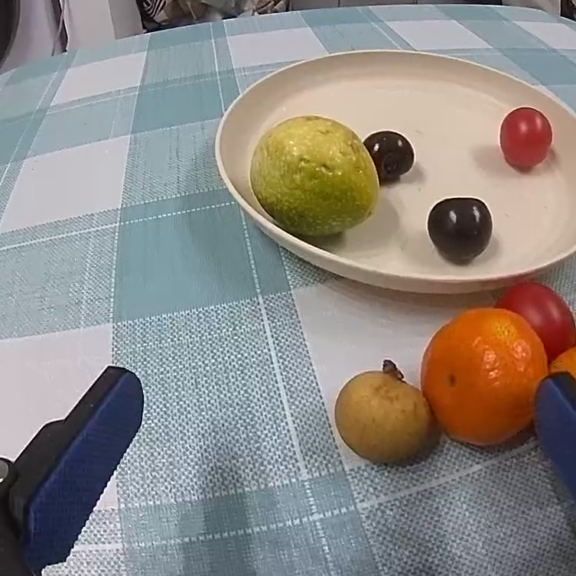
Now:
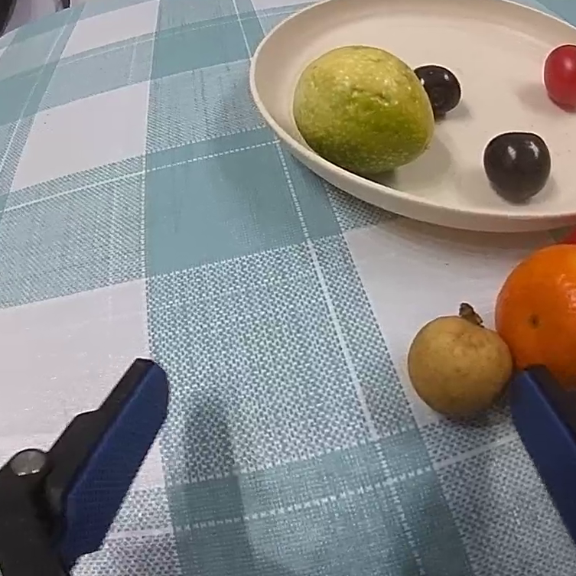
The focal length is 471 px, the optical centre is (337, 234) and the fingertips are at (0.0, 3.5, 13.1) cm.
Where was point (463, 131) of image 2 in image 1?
[415, 194]
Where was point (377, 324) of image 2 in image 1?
[315, 375]
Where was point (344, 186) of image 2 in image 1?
[291, 248]
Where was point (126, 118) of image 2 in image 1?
[107, 169]
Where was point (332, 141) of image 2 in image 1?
[281, 206]
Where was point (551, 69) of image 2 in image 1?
[507, 132]
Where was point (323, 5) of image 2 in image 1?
[292, 69]
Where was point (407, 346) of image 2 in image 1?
[335, 397]
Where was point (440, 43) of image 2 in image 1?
[404, 106]
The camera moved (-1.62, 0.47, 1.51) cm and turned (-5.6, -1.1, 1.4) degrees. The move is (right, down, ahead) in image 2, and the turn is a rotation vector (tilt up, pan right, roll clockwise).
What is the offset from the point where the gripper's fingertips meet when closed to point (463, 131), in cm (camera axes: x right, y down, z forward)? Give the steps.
Same point in image 1: (415, 194)
Lens distortion: too large to triangulate
Depth by eye ≈ 20.4 cm
Right of the camera ≈ 5.7 cm
Down from the camera ≈ -4.7 cm
From the fingertips = (right, down, depth) - fingertips = (5.7, -4.7, 20.4) - (0.0, 3.5, 13.1) = (5.7, -8.2, 7.3) cm
Would the fingertips close on that exact spot? no
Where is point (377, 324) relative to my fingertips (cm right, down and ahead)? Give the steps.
Same point in image 1: (315, 375)
Lens distortion: small
Without the rotation = (315, 375) rotated by (5.6, 1.1, -1.4) degrees = (327, 326)
Shift in x = 327 - 377 = -50 px
Pixels from centre = 327 - 337 = -10 px
Depth = (focal length · move right - pixels from centre · move ahead) / shift = (471 · (-1.62) - (-10) · 1.51) / (-50) = (-763.02 - (-15.1)) / (-50) = -747.92 / (-50) = 15.0 cm
Right of the camera = (x - centre x) · depth / focal length = (377 - 337) · 15.0 / 471 = 1.3 cm
Down from the camera = (y - centre y) · depth / focal length = (324 - 234) · 15.0 / 471 = 2.9 cm
From the fingertips = (right, down, depth) - fingertips = (1.3, 2.9, 15.0) - (0.0, 3.5, 13.1) = (1.3, -0.6, 1.9) cm
Would the fingertips close on that exact spot? no
